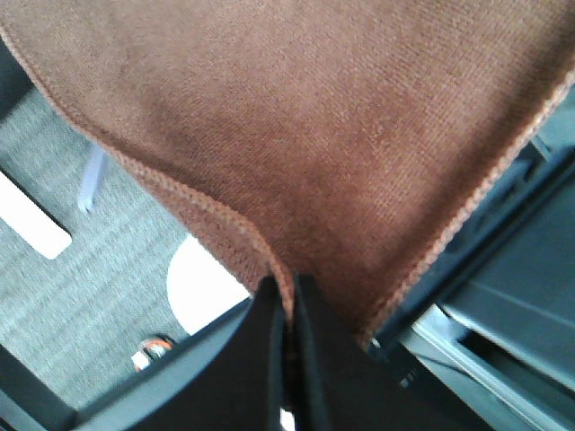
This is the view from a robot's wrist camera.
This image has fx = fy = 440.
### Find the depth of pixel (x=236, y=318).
Estimated at 0.244 m.

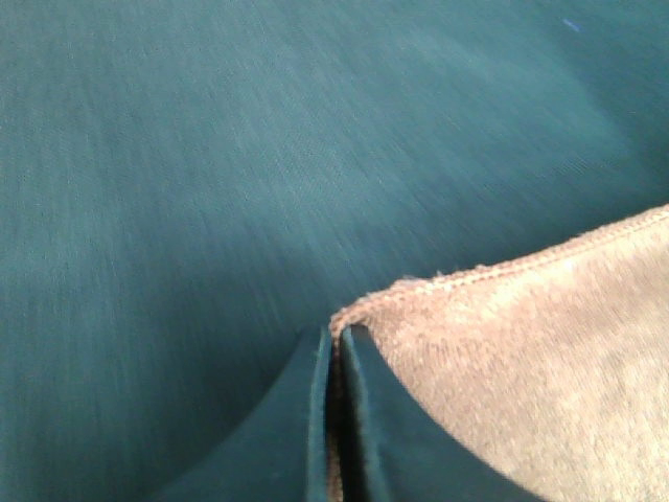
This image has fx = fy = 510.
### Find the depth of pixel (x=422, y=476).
Estimated at 0.063 m.

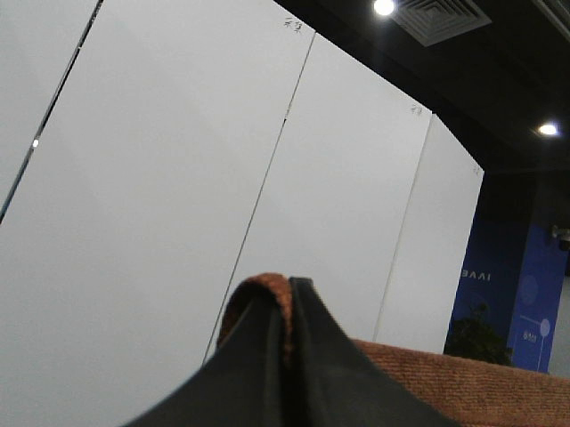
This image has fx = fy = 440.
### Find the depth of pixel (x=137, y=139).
Estimated at 0.773 m.

